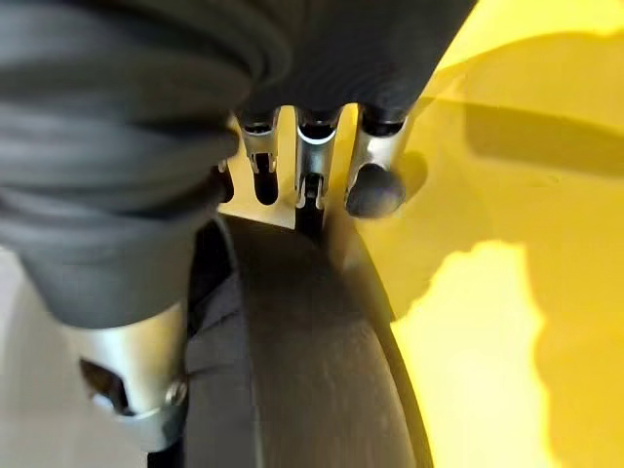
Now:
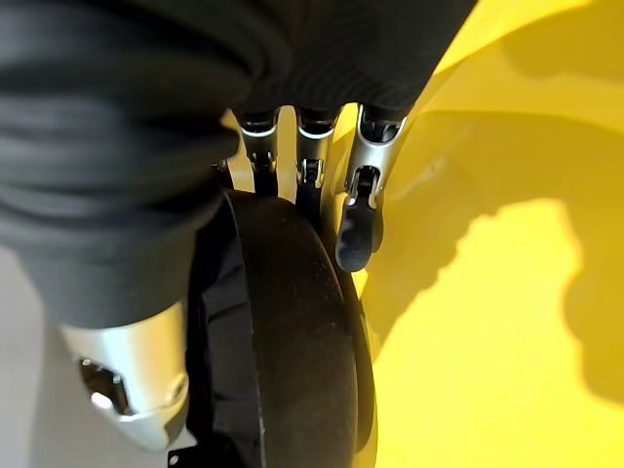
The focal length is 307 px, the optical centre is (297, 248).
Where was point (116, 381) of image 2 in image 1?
on the gripper
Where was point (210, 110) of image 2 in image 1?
on the gripper
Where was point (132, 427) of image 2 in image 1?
on the gripper
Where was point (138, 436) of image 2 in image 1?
on the gripper
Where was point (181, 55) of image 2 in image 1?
on the gripper
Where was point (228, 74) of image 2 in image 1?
on the gripper
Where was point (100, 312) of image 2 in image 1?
on the gripper
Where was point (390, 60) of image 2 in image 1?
on the gripper
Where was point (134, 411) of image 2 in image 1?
on the gripper
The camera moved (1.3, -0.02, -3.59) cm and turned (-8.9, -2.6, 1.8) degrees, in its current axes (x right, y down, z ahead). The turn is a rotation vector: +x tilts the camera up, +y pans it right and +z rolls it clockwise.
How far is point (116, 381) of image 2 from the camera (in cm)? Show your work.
Match in image 1: it moves with the camera, so can't triangulate
Depth by eye ≈ 7.6 cm
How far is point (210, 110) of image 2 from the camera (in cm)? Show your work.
Match in image 1: it moves with the camera, so can't triangulate
Depth by eye ≈ 5.4 cm
